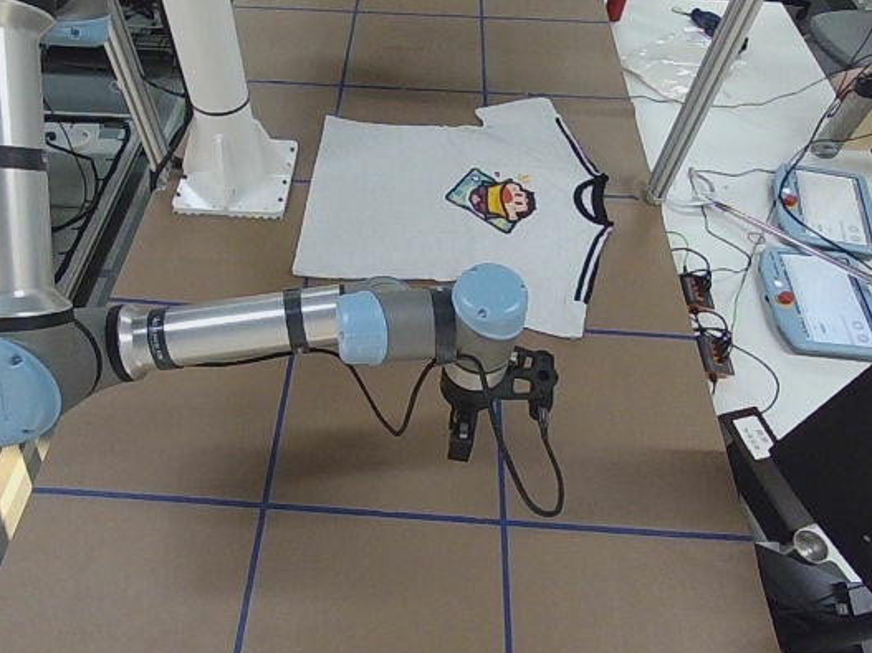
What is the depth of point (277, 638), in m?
0.91
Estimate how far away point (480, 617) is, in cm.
92.5
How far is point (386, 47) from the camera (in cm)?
183.8
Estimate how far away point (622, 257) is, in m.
1.35
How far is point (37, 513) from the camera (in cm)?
101.4
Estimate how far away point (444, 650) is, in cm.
89.9
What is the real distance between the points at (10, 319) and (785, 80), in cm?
226.4
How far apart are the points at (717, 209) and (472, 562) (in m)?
1.16
